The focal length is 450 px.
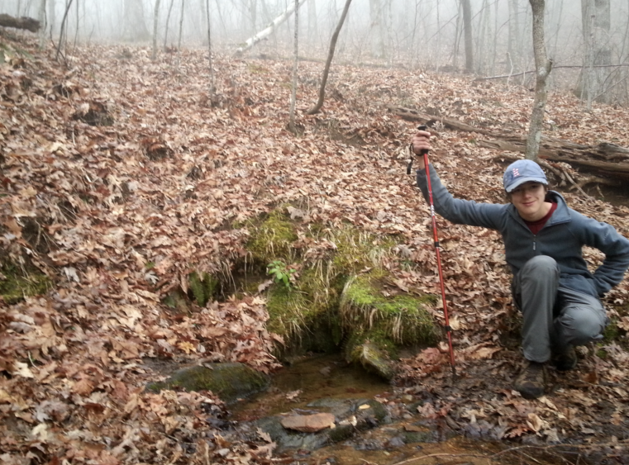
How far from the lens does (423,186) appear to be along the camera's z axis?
487cm

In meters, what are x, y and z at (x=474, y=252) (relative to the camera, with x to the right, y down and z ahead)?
(2.31, 0.29, 6.47)

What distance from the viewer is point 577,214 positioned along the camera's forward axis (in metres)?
4.01

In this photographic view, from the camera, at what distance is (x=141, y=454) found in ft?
10.2

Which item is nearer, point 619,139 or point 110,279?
point 110,279

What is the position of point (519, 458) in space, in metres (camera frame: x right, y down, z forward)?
(1.51, 1.67, 3.31)

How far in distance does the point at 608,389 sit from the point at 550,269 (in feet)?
4.02

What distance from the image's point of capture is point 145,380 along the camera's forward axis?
4.08m

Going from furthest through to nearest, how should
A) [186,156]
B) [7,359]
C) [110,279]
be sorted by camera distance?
[186,156]
[110,279]
[7,359]

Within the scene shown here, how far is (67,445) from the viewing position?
294 cm

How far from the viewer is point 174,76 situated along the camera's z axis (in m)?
11.8

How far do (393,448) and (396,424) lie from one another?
0.36 m

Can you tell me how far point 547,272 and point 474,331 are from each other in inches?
58.4

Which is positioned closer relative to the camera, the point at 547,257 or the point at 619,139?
the point at 547,257

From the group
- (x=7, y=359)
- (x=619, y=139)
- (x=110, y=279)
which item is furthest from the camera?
(x=619, y=139)

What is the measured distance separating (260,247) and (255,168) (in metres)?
2.20

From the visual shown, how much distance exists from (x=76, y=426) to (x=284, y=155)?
6.39 meters

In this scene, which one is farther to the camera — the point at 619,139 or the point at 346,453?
the point at 619,139

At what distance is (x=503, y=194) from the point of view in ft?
26.8

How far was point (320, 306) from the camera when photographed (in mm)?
5876

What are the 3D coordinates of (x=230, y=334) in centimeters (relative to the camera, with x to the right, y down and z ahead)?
(-99, 119, 525)

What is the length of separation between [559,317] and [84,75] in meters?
10.1

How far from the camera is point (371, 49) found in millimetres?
21236
